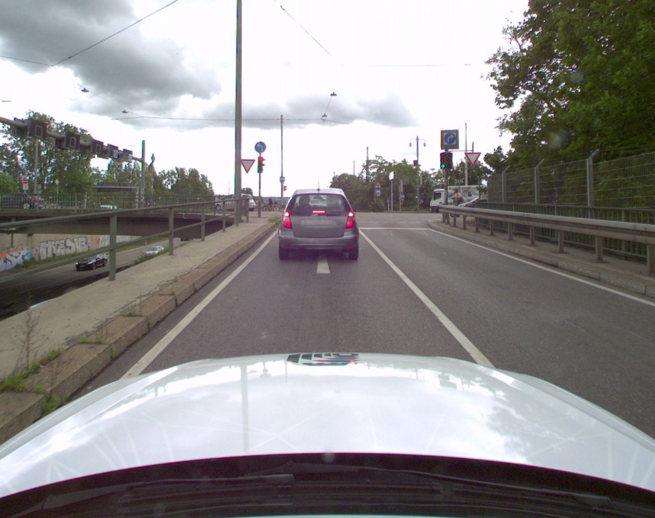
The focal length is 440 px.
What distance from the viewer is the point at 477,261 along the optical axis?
375 inches

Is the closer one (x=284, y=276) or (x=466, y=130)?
(x=284, y=276)

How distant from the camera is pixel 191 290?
6326 mm

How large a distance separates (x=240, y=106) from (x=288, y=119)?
33653 millimetres

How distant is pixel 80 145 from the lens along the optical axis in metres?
34.1

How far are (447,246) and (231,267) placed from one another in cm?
625

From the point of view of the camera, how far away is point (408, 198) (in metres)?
62.0

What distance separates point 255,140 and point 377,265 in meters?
14.9

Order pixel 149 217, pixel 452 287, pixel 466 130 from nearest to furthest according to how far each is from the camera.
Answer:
pixel 452 287 → pixel 149 217 → pixel 466 130

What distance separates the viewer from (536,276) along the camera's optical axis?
7.90 metres

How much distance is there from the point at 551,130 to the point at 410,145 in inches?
794

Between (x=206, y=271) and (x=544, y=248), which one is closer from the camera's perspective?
(x=206, y=271)

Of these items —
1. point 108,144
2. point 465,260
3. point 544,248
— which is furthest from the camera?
point 108,144

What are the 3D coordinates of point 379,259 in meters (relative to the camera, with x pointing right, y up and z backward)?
(1.09, 0.02, -9.64)

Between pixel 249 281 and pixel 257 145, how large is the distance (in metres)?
15.9

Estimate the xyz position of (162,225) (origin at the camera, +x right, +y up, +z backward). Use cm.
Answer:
(-956, 197, -2517)

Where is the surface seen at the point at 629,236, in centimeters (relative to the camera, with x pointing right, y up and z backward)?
(506, 40, -755)

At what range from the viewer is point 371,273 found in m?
8.04

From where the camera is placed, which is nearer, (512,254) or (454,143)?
(512,254)

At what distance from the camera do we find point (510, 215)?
1228 centimetres

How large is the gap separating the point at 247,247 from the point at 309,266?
2619 millimetres

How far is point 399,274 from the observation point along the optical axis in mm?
7971

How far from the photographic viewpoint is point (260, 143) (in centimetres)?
2189
